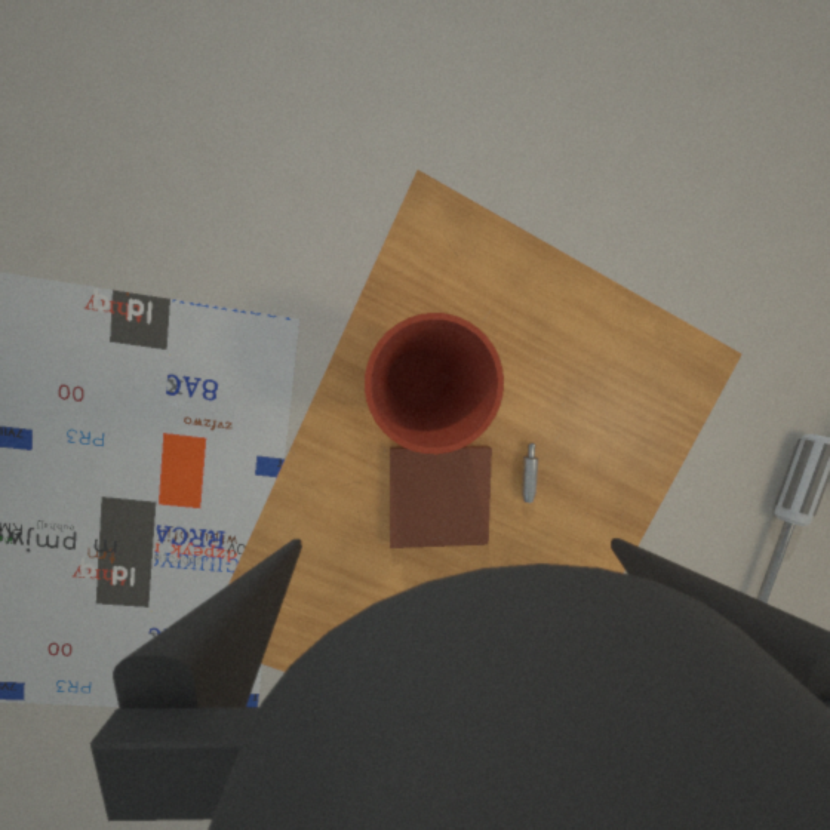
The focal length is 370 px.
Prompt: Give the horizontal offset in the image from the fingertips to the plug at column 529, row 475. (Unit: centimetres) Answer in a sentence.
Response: The lateral move that lines the hand up with the plug at column 529, row 475 is 7.2 cm right.

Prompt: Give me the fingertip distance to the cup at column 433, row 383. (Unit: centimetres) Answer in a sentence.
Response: The cup at column 433, row 383 sits 15.6 cm from the gripper's fingertips.

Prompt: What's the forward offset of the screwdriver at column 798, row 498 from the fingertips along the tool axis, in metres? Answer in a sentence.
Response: Only counting the approach direction, the screwdriver at column 798, row 498 is forward of the fingertip plane by 0.153 m.

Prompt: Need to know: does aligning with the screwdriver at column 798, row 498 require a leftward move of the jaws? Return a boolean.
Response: false

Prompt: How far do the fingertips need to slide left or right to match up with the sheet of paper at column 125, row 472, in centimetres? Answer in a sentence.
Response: The off-center distance of the sheet of paper at column 125, row 472 from the gripper centerline is 20.8 cm left.

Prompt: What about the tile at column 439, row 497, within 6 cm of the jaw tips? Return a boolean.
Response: false

